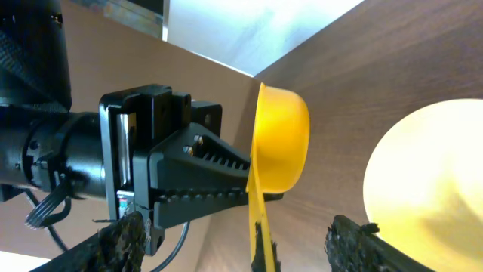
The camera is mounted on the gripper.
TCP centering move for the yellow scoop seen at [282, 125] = 21 mm right, 25 mm up
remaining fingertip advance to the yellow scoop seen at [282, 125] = 42 mm
